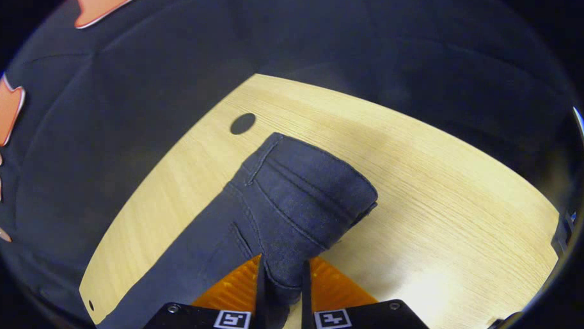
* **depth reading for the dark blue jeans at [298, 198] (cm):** 16.1
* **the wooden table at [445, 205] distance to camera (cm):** 14.3
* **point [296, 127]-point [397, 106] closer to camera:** point [296, 127]
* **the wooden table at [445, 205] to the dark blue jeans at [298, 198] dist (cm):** 13.5
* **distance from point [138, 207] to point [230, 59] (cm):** 43.0
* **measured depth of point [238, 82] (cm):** 46.0
